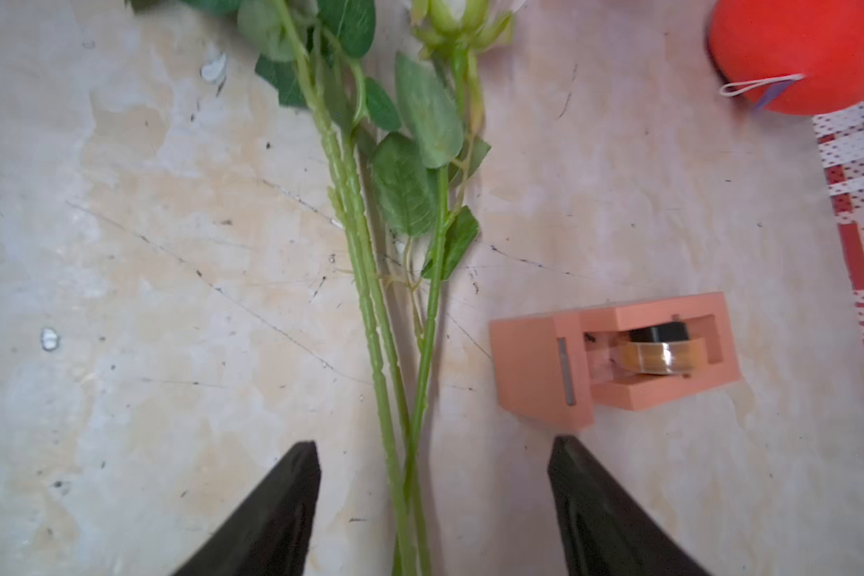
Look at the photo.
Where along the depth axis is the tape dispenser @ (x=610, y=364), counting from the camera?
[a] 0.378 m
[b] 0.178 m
[b] 0.178 m
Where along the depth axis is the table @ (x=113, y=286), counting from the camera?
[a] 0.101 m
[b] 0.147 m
[b] 0.147 m
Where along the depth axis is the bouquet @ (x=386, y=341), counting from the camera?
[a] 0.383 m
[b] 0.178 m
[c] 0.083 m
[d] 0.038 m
[b] 0.178 m
